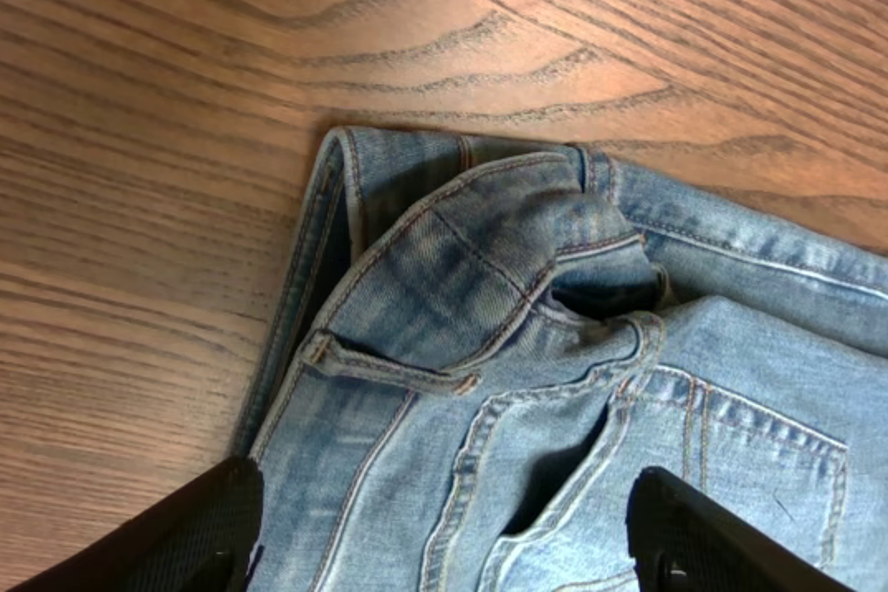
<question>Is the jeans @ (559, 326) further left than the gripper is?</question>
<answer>No</answer>
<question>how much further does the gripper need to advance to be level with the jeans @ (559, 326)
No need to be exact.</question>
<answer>Approx. 3 inches</answer>
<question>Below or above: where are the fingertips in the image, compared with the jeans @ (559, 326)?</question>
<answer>Below</answer>
